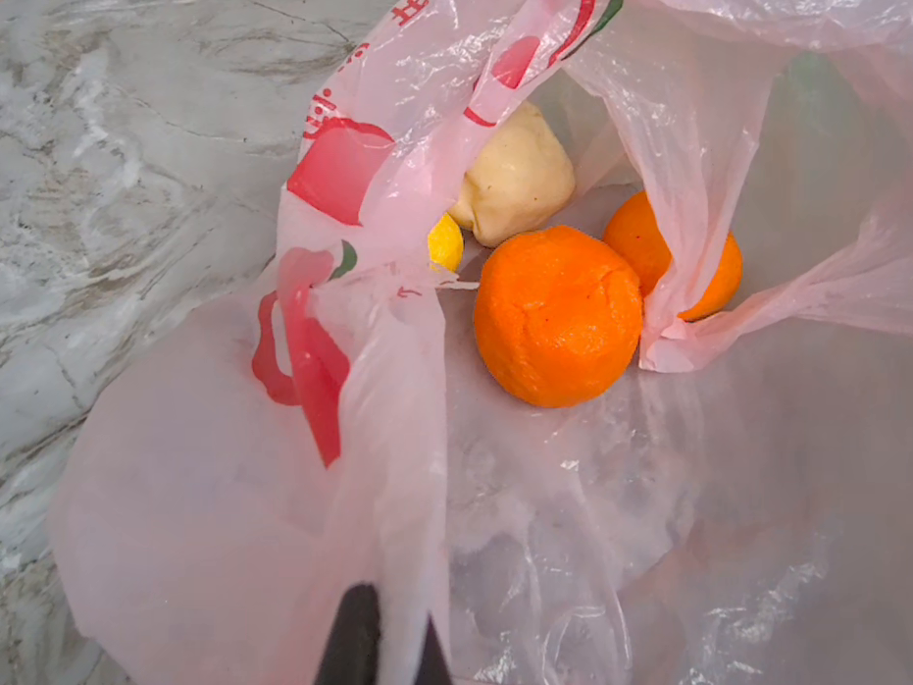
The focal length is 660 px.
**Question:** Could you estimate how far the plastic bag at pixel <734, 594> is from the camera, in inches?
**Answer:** The plastic bag at pixel <734, 594> sits 9.7 inches from the camera.

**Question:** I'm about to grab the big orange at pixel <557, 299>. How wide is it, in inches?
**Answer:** A gripper closing on the big orange at pixel <557, 299> needs an opening of about 2.7 inches.

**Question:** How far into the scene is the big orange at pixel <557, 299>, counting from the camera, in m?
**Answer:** The big orange at pixel <557, 299> sits 0.271 metres from the camera.

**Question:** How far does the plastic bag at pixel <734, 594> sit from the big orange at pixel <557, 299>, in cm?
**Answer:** The straight-line distance between the big orange at pixel <557, 299> and the plastic bag at pixel <734, 594> is 12.0 centimetres.

